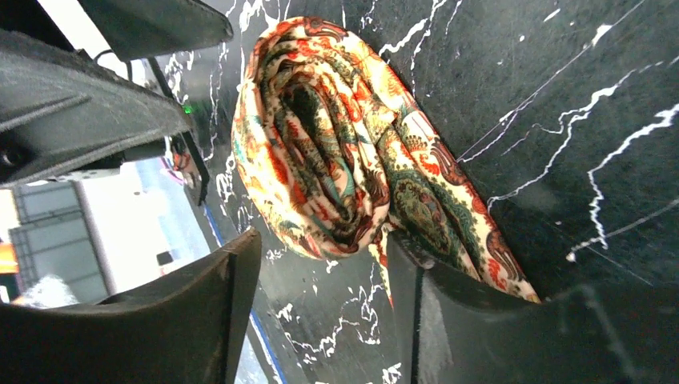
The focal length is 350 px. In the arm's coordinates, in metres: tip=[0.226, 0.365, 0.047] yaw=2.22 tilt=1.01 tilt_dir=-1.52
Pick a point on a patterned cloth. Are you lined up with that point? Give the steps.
Patterned cloth: pixel (352, 175)
Where the gripper would land if lowered vertically: (372, 218)
Offset right in the picture: about 0.010 m, ignoring height (the point only appears left of the landing spot because of the viewpoint)
Offset up in the picture: about 0.029 m
Picture right, in the arm's axes = (cos(yaw), sin(yaw)) = (cos(2.22), sin(2.22)) = (-0.605, 0.797)
Picture up, in the arm's axes = (-sin(yaw), cos(yaw)) = (-0.797, -0.605)
Move = offset right * picture right + offset up * picture up = 0.010 * (-0.605, 0.797) + 0.029 * (-0.797, -0.605) = (-0.029, -0.010) m
New position = tip + move = (0.226, 0.365) + (-0.029, -0.010) = (0.197, 0.355) m
Distance to move = sqrt((-0.029)^2 + (-0.010)^2) = 0.031 m
Lined up (within 0.02 m)? 0.031 >= 0.02, so no
